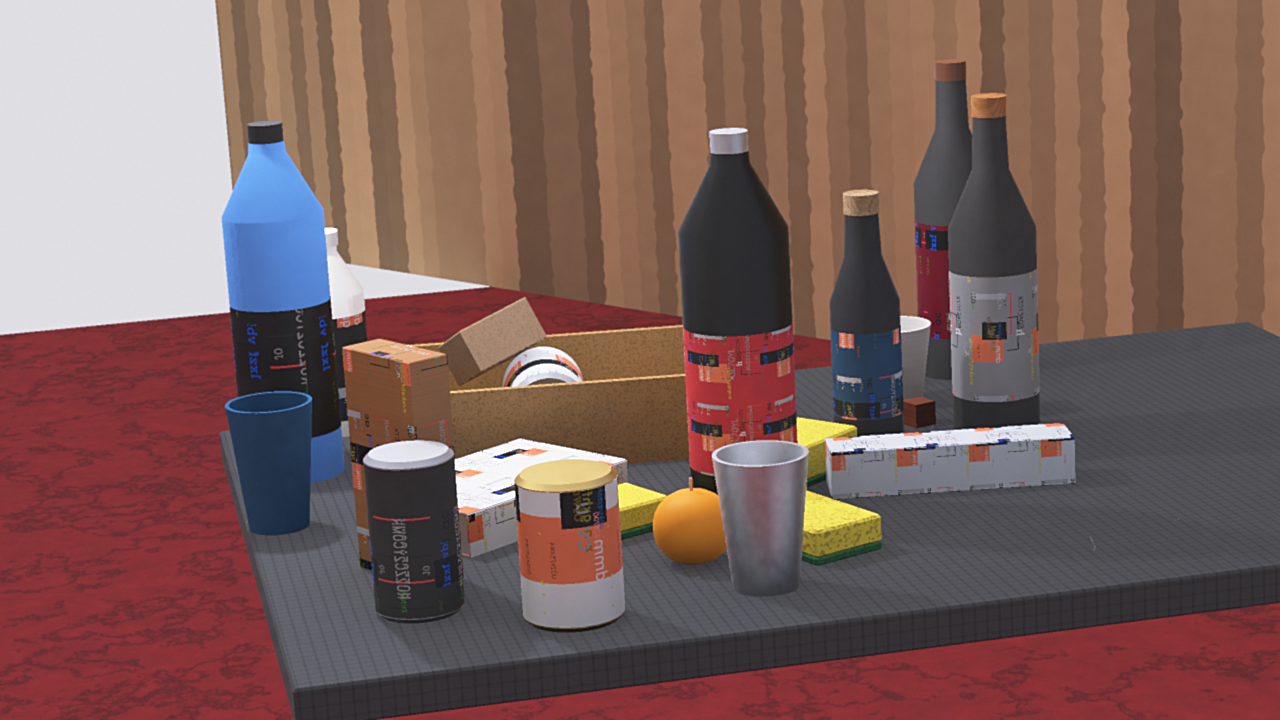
(1) 4 m — is the cup near 273,459 closer than that to the camera? Reply YES or NO.
Solution: YES
(2) Compute the depth of the bottle near 282,290 in camera coordinates.
Solution: 2.30 m
(3) Give the 3D distance separating the cup near 273,459 and the bottle near 282,290.
Solution: 0.19 m
(4) From the camera, how far is point 271,375?
Solution: 2.32 m
(5) Okay, point 698,406 versus point 524,51: which one's closer to the camera?
Solution: point 698,406
(6) What is the distance between the camera and point 622,293?
Solution: 6.69 m
(7) If I'm looking through this camera, how far away is point 857,554?
Solution: 2.06 m
